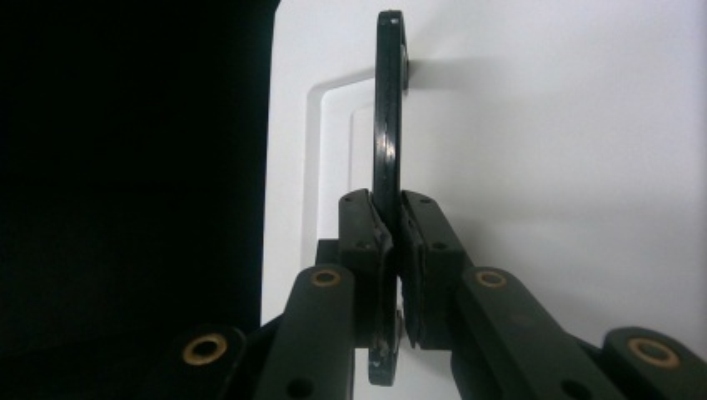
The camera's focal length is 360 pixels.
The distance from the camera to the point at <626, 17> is 189 mm.
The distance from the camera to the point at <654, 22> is 182 mm.
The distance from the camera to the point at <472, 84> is 238 mm.
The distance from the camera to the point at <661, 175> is 179 mm.
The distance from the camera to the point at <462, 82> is 242 mm.
